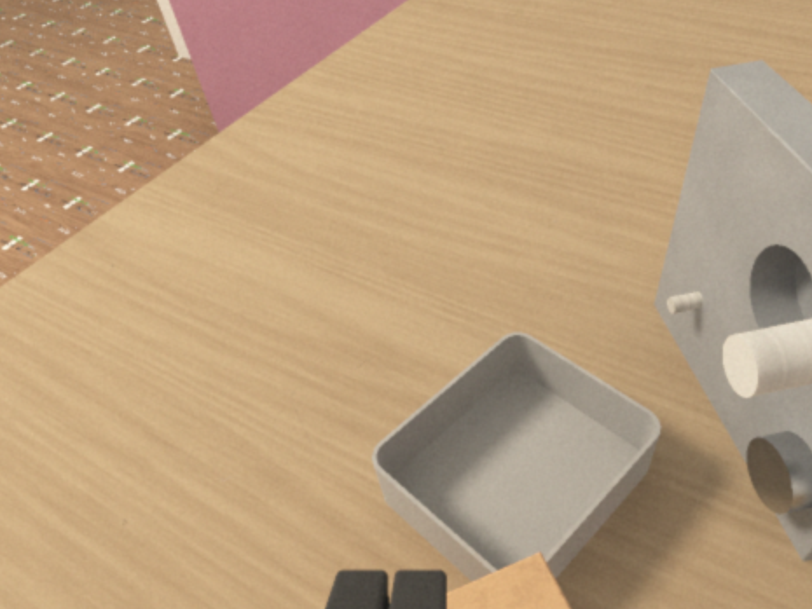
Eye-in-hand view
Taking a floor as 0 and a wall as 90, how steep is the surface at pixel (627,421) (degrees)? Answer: 90
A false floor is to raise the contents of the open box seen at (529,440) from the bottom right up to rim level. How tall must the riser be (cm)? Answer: 2.7
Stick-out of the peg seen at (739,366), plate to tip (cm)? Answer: 4.0
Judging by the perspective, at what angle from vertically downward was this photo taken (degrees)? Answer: 45
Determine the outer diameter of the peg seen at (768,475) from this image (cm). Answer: 2.9
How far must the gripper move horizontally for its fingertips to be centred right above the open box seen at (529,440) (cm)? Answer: 10.5
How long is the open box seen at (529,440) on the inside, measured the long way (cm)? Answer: 8.9
